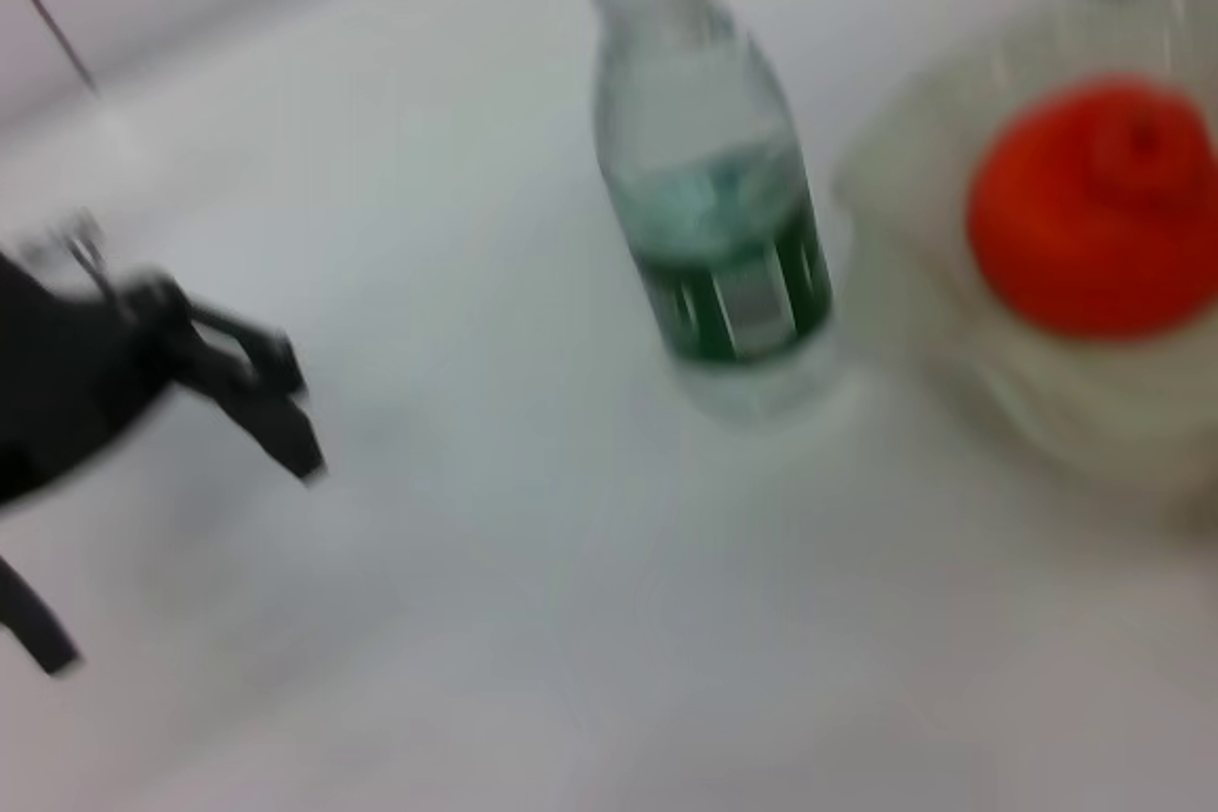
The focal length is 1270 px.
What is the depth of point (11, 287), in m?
0.360
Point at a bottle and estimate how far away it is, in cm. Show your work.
Pixel: (697, 137)
Opposite edges: (609, 184), (792, 123)
Span in the image = √((792 - 609)² + (184 - 123)²) = 193 px
Real span ≈ 5.6 cm
Distance = focal length · real span / span in the image = 1270 · 5.6 / 193 = 36.8 cm
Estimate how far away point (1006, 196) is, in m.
0.406
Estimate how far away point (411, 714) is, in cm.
38.9
